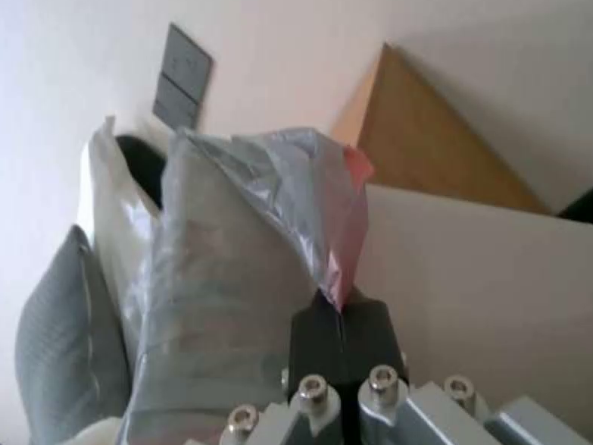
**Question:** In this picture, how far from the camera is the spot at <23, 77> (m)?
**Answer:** About 0.886 metres.

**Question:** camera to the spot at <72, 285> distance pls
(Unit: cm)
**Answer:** Close to 72.7 centimetres.

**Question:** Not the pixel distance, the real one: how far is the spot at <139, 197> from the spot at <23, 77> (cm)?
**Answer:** It's about 36.5 centimetres.

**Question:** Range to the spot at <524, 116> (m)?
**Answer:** Roughly 0.552 metres.

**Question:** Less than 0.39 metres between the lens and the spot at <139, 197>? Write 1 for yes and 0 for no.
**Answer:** 0

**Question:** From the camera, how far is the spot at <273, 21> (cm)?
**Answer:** 61.8 centimetres.

